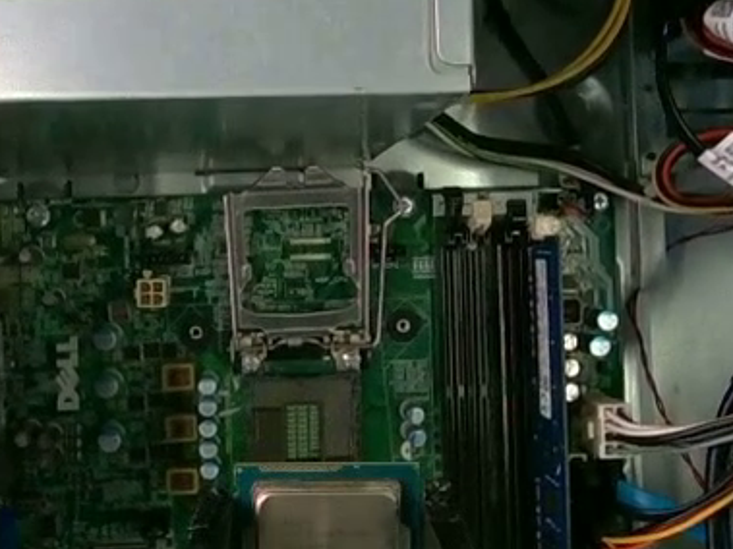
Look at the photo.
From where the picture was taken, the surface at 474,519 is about 286 millimetres away.
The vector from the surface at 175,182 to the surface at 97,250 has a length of 38 millimetres.
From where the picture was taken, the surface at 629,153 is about 301 millimetres away.
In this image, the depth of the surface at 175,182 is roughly 278 millimetres.
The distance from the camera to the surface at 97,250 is 267 millimetres.
